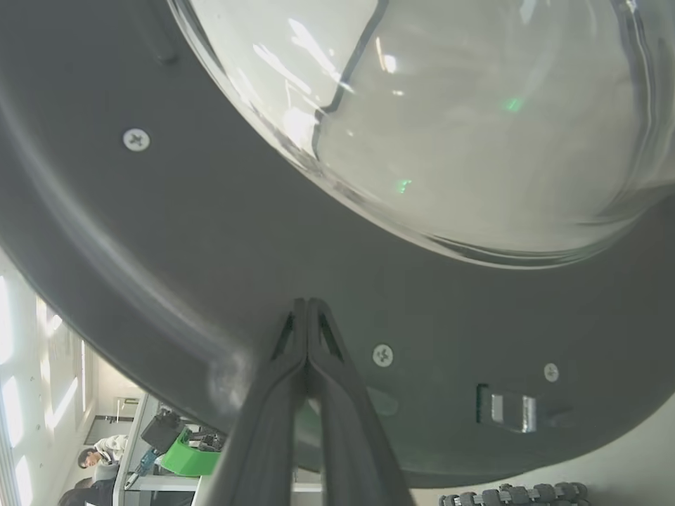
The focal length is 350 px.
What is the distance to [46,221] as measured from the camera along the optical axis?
0.260 ft

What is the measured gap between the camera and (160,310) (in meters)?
0.083

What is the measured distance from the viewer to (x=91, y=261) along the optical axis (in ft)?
0.257

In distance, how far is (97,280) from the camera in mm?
79

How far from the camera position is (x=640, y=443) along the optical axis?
445mm

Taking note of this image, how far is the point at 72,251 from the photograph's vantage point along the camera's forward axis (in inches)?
3.09

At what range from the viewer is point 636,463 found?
1.435ft

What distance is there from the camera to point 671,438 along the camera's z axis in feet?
1.371

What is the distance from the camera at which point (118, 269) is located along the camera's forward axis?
79 mm
